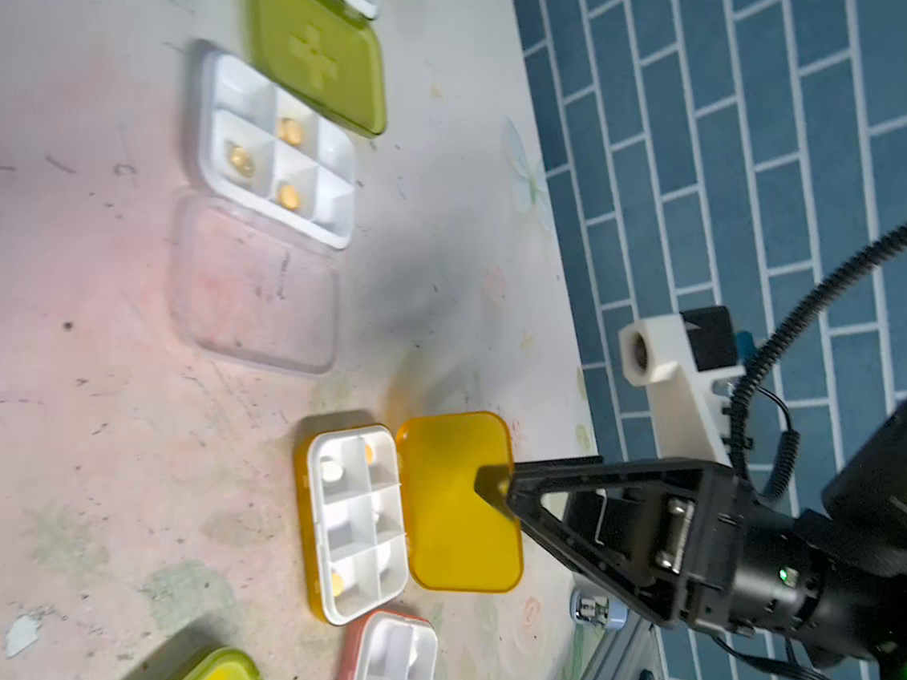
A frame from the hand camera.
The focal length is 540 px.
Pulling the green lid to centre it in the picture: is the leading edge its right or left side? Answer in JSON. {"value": "right"}
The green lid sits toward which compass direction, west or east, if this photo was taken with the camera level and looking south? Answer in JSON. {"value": "east"}
